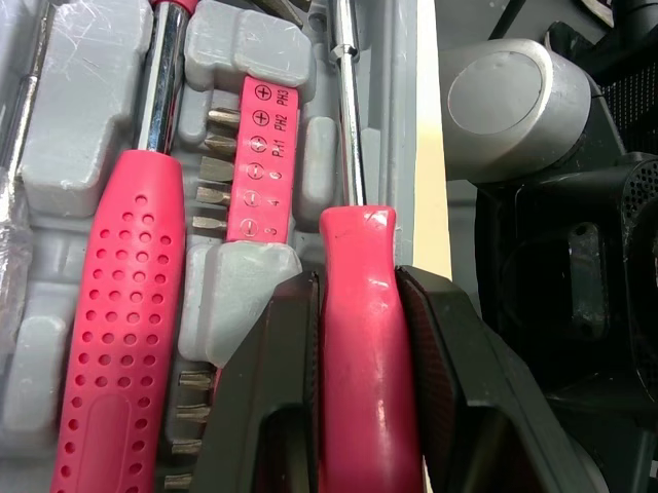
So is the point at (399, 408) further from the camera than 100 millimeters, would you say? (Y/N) N
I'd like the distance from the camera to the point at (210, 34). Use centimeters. 11.4 centimeters
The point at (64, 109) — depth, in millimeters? 99 millimeters
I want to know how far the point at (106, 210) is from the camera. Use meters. 0.097 meters
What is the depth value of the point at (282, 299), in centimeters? 7.9 centimeters
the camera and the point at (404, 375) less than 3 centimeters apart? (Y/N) N
